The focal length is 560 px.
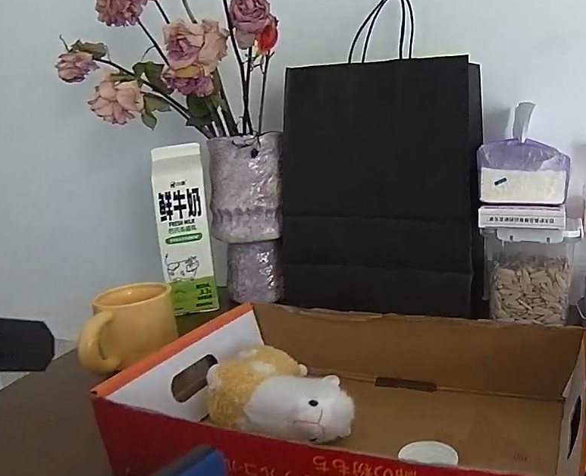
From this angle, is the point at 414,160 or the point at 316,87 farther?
the point at 316,87

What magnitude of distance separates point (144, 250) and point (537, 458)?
32.56 inches

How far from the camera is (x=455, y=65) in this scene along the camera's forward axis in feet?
2.030

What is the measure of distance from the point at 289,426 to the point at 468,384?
0.597ft

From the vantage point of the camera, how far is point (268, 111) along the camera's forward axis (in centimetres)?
86.5

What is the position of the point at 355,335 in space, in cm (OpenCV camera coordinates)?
(5.8, 9.1, 52.1)

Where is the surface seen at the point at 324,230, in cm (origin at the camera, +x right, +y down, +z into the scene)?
(4.0, -0.9, 74.1)

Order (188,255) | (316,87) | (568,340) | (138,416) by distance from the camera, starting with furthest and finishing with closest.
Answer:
(188,255) > (316,87) > (568,340) > (138,416)

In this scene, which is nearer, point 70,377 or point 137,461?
point 137,461

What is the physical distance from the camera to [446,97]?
63.2 centimetres

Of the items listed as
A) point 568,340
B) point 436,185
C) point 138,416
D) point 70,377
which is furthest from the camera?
point 436,185

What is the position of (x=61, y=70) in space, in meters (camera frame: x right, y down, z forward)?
(-0.364, -0.261, 0.793)

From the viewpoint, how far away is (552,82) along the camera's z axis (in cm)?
67.4

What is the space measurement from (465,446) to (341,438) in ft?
0.322

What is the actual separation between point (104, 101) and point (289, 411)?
51.2 centimetres

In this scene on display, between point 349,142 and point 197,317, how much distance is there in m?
0.315

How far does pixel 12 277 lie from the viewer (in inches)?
49.49

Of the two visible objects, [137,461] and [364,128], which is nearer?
[137,461]

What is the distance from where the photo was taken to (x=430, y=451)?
36.2cm

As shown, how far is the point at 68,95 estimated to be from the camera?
1.066 m

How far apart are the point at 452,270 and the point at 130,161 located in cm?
63.7

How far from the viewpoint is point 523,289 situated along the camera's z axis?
62.2cm

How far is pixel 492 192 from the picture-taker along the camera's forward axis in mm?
603
